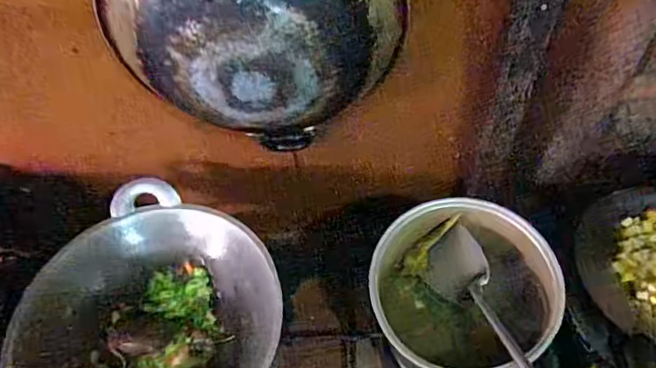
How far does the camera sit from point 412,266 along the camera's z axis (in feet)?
2.358

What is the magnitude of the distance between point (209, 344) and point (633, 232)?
2.208 feet

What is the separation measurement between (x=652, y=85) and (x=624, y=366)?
1.424 feet

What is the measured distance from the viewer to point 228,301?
2.413ft

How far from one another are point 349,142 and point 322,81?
35.7 centimetres

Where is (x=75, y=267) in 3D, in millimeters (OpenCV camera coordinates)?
(-366, 123, 755)

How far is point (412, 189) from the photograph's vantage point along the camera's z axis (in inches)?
37.49

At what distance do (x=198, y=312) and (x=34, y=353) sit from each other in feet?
0.705

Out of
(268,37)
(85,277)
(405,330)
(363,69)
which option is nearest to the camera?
(268,37)

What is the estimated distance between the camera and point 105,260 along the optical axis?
30.48 inches

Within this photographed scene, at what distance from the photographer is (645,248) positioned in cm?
76.6

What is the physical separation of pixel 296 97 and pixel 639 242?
59.0cm

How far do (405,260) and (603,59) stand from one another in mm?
406

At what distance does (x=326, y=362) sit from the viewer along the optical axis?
742 mm

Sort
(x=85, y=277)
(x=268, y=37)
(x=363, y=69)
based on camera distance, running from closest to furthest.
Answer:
(x=268, y=37), (x=363, y=69), (x=85, y=277)

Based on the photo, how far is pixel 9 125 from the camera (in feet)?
2.542

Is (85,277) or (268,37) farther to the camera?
(85,277)

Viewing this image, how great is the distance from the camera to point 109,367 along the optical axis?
0.741 meters

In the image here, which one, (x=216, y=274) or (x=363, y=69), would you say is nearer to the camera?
(x=363, y=69)

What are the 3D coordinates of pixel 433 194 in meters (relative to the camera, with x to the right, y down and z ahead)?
(0.195, 0.020, 0.934)

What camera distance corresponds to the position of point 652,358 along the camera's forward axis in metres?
0.642

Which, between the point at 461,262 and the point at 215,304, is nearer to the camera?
the point at 461,262

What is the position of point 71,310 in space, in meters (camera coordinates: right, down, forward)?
(-0.365, 0.182, 0.739)
